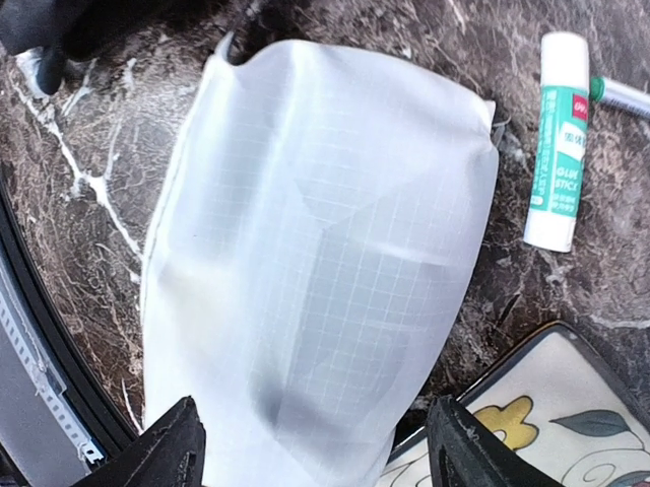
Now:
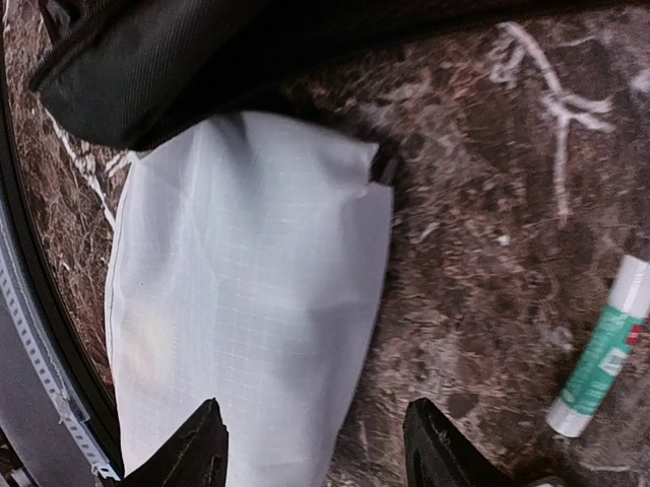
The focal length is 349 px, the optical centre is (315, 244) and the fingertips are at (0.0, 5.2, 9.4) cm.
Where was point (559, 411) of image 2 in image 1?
[531, 222]
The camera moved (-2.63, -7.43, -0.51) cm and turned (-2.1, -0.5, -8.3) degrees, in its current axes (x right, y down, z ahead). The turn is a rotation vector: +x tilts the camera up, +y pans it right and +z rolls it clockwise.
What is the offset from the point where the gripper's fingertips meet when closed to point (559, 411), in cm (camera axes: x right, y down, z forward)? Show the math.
Same point in image 1: (531, 222)
Lens distortion: too large to triangulate
Depth by eye ≈ 11.5 cm
Right of the camera ≈ 10.7 cm
Down from the camera ≈ 7.4 cm
From the fingertips = (right, down, depth) − fingertips = (10.7, 7.4, 11.5) − (0.0, 5.2, 9.4) = (10.7, 2.2, 2.1) cm
Would closing now pinch that exact spot? no
